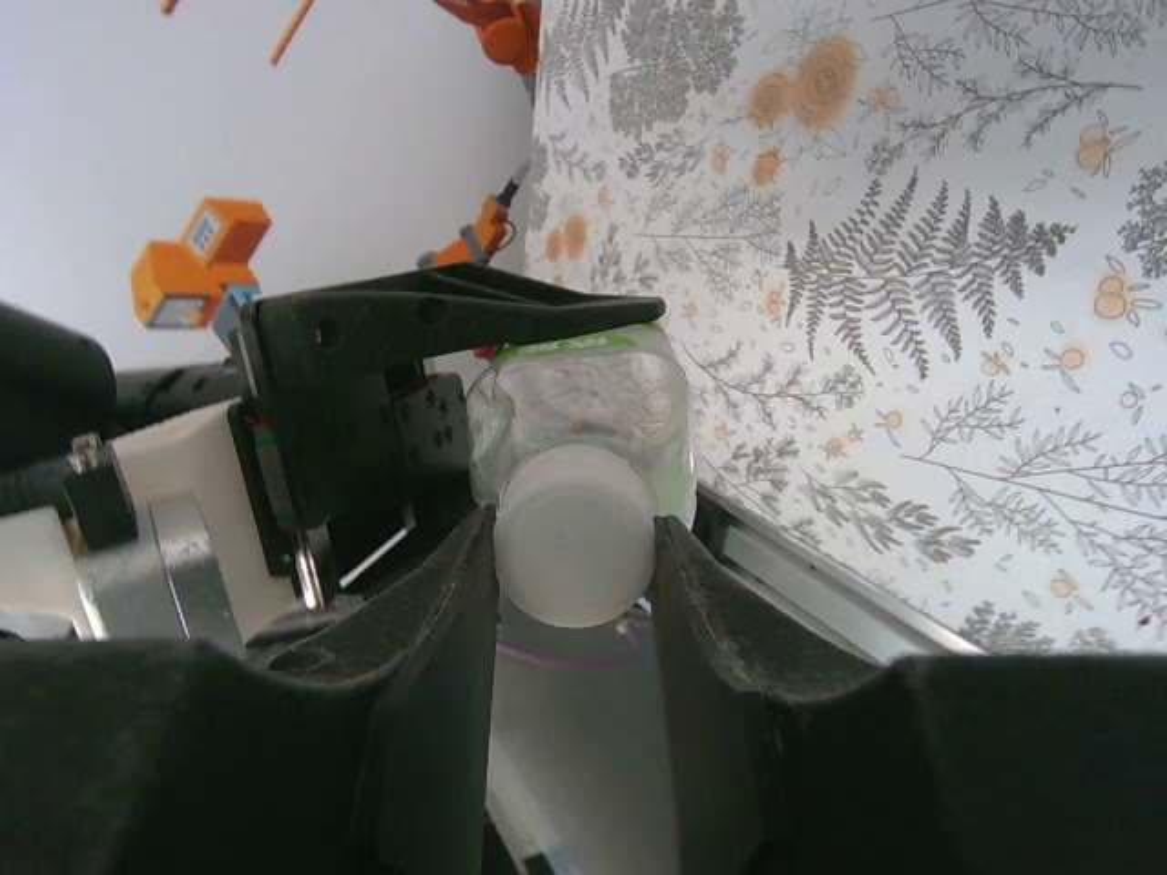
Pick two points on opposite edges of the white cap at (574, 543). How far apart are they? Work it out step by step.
Physical size ≈ 3.6 cm
Endpoints: (569, 627), (580, 444)
Size in pixels = √((580 - 569)² + (627 - 444)²) = 183 px
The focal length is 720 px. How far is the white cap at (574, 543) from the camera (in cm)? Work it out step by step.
Distance from the camera = focal length · physical size / size in pixels = 720 · 3.6 / 183 = 14.2 cm
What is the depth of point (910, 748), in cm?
4.0
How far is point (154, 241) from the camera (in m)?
0.619
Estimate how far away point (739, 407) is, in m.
0.468
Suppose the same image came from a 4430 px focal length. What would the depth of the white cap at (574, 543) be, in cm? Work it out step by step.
Distance from the camera = focal length · physical size / size in pixels = 4430 · 3.6 / 183 = 87.1 cm
